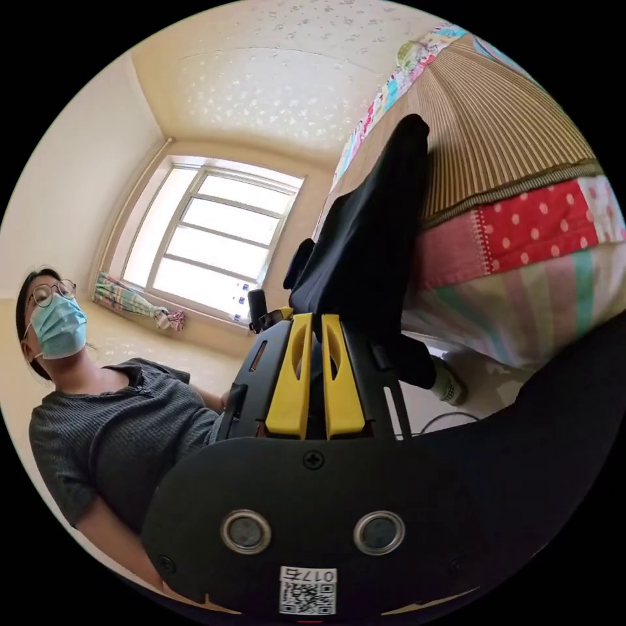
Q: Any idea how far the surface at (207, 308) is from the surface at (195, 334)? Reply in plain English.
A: The distance is about 0.31 metres.
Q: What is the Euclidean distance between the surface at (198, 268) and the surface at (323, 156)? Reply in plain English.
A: I'd say 1.91 metres.
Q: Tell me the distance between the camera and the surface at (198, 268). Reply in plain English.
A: Estimated at 1.79 metres.
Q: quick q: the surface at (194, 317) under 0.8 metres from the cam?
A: no
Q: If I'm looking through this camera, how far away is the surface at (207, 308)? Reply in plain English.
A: Roughly 1.81 metres.
